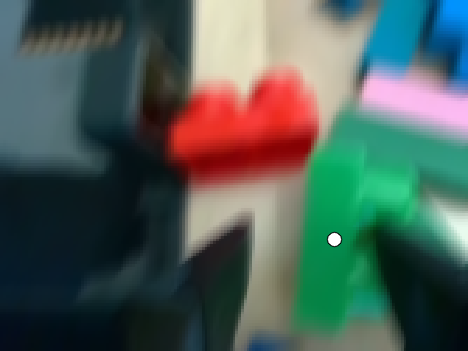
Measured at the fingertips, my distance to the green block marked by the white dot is 8 mm.
